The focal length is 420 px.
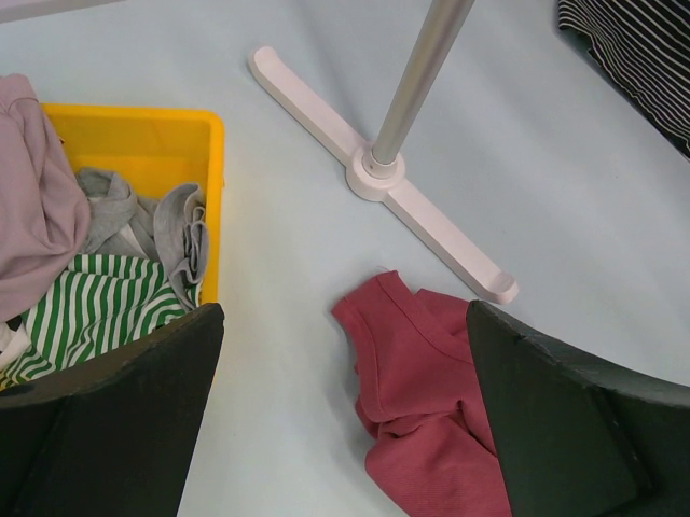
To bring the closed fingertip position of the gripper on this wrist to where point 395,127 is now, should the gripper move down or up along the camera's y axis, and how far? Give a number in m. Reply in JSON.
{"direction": "up", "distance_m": 0.132}

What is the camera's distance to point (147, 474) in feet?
0.309

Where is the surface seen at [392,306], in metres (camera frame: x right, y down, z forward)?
(0.039, 0.039, 0.369)

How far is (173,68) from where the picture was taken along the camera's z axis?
0.457 meters

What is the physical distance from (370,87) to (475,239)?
0.703 ft

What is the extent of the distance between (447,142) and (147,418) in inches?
17.78

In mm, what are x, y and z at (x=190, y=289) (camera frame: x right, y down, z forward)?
(-121, 21, 321)

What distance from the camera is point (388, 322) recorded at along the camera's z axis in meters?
0.363

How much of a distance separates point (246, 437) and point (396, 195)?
0.265 m

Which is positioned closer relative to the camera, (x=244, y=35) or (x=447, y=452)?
(x=447, y=452)

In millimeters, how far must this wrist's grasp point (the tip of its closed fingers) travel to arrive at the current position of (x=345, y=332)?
251

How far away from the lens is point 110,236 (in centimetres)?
35.3

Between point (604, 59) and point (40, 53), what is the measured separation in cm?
67.1

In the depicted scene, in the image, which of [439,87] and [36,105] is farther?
[439,87]

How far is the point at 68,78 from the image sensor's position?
434 mm

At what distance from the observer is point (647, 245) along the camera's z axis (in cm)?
48.1

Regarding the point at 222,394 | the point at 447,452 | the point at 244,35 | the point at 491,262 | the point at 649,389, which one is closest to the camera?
the point at 649,389

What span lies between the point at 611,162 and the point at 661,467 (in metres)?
0.551

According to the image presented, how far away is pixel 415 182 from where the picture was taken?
458 millimetres

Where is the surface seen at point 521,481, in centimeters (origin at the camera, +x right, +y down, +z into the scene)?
(4.3, 5.5, 10.4)

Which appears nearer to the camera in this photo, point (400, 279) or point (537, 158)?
point (400, 279)

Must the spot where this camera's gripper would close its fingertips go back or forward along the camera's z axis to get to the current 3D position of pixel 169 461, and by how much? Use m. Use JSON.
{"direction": "back", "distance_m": 0.043}

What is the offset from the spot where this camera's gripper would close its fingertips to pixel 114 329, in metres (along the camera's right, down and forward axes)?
(-0.172, 0.032, 0.162)

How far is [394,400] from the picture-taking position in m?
0.323

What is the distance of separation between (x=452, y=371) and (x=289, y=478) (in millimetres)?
164

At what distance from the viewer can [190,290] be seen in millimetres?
318

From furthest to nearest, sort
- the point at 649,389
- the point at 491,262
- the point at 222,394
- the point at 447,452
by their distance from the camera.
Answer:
1. the point at 491,262
2. the point at 222,394
3. the point at 447,452
4. the point at 649,389
